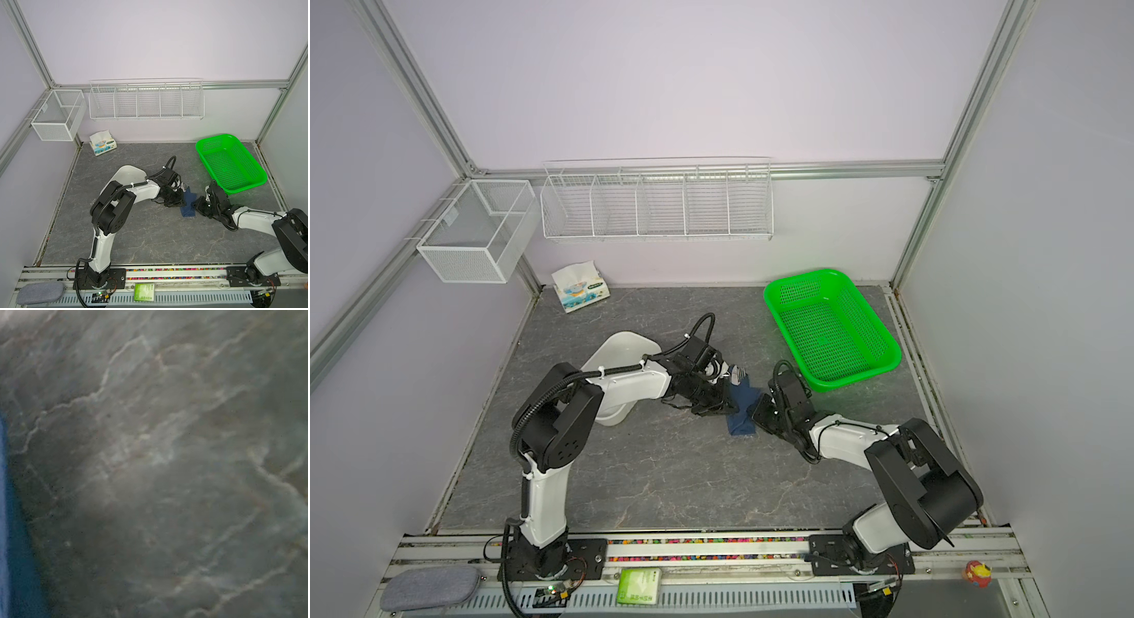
true distance the surface at (96, 379) to the surface at (159, 321) (millimeters) = 19
the surface at (8, 579) depth (from camera) (millimeters) = 100
the surface at (302, 460) camera depth (millimeters) = 88
sensor-to-surface at (200, 600) distance (millimeters) = 97
the surface at (159, 321) distance from viewpoint (millimeters) = 92
depth of the surface at (279, 569) (millimeters) = 92
